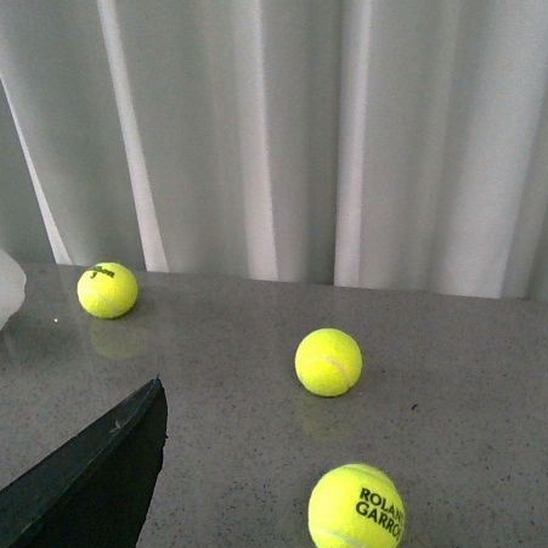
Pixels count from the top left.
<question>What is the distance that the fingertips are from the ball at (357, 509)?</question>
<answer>23.8 centimetres</answer>
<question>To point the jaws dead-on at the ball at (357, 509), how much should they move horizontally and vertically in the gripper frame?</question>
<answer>right by 1.5 centimetres and down by 20.5 centimetres</answer>
